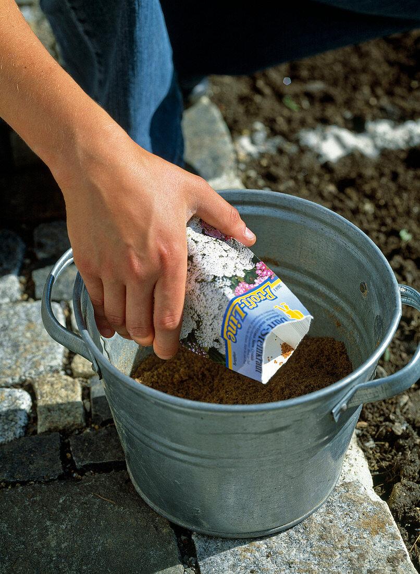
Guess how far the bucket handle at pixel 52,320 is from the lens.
approx. 59.4 centimetres
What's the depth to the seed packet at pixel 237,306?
approx. 58.1 centimetres
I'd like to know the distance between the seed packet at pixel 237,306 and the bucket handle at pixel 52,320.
approx. 14.1 centimetres
